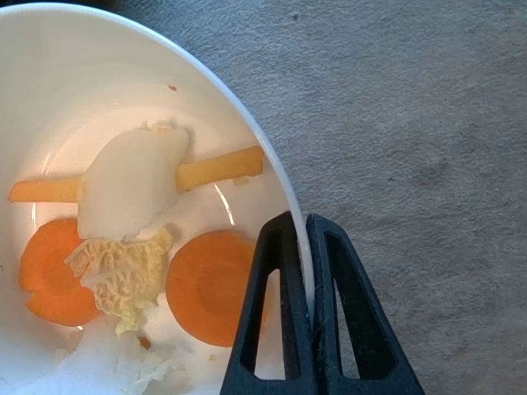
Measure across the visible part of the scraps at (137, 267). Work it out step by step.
Physical size ≈ 2.9 cm
Opposite edges: (94, 297), (173, 243)
Size in the image = sqrt((173 - 94)^2 + (297 - 243)^2) = 96 px
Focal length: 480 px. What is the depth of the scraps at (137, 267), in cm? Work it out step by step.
Depth = focal length * physical size / size in the image = 480 * 2.9 / 96 = 14.5 cm
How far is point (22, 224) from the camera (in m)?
0.162
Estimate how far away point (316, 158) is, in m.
0.735
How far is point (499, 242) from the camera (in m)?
0.712
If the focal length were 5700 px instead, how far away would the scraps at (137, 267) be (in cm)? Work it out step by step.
Depth = focal length * physical size / size in the image = 5700 * 2.9 / 96 = 172.2 cm
